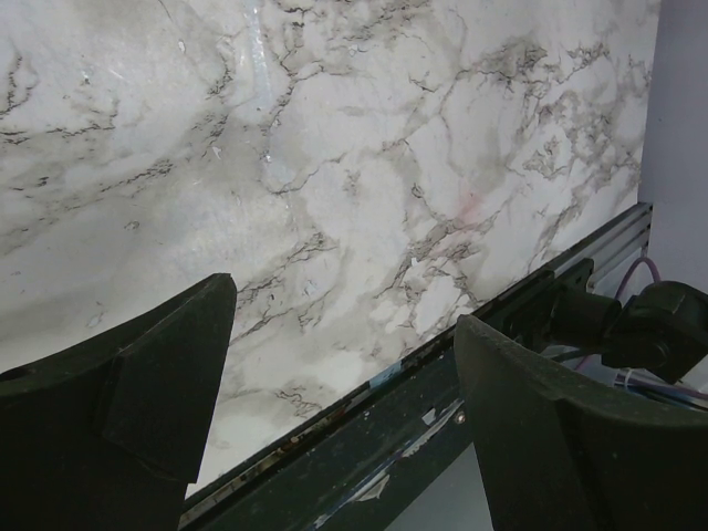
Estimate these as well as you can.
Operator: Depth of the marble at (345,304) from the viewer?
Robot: 28.3 centimetres
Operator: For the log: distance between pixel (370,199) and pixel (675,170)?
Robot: 56.9 centimetres
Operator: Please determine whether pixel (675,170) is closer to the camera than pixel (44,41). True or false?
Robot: False
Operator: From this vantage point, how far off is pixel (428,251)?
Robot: 32.9 centimetres
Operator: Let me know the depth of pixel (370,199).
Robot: 27.8 centimetres
